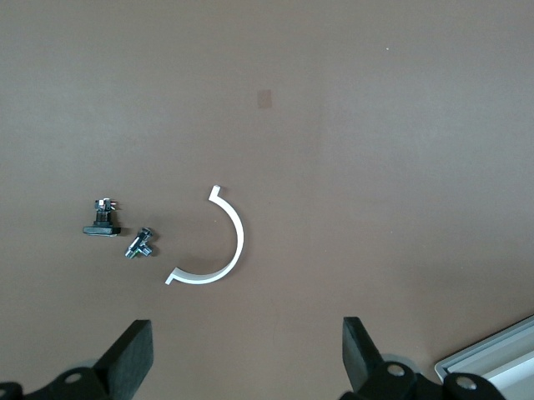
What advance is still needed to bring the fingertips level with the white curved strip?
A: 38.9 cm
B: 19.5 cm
A
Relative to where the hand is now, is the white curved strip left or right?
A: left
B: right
A
